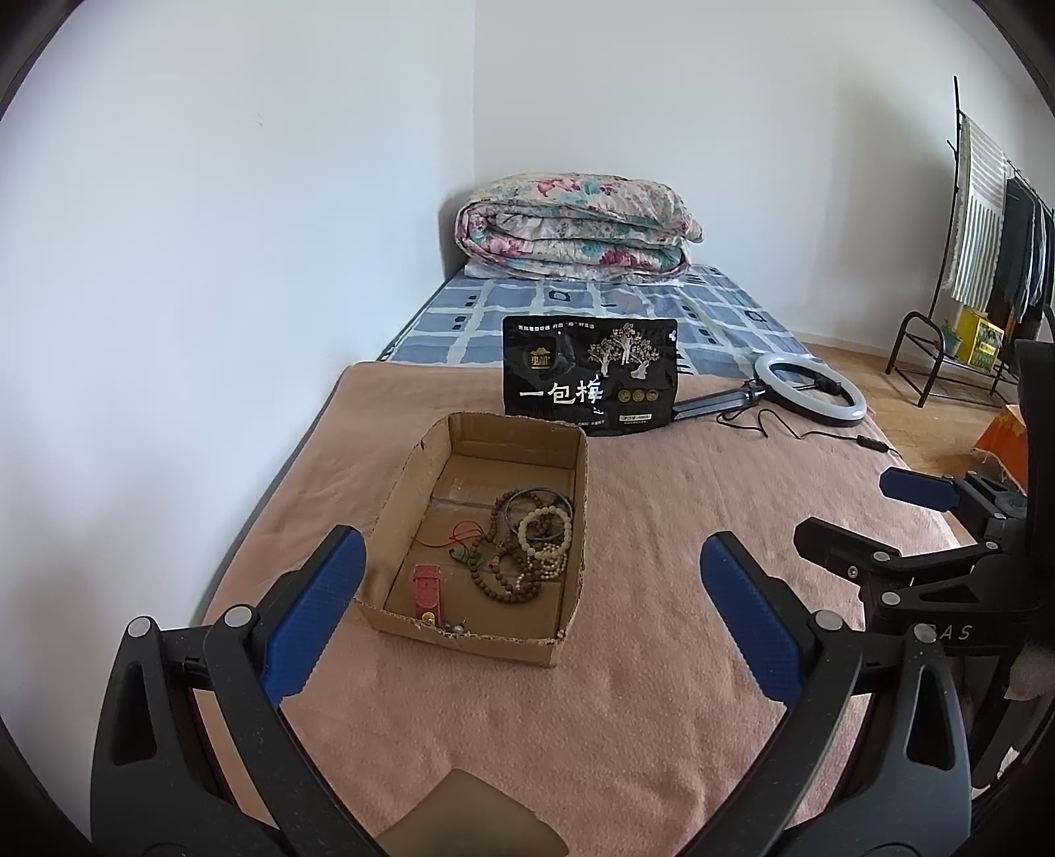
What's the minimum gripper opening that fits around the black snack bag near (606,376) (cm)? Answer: 15.4cm
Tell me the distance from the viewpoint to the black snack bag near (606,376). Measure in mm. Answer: 527mm
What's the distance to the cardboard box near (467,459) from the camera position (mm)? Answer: 483mm
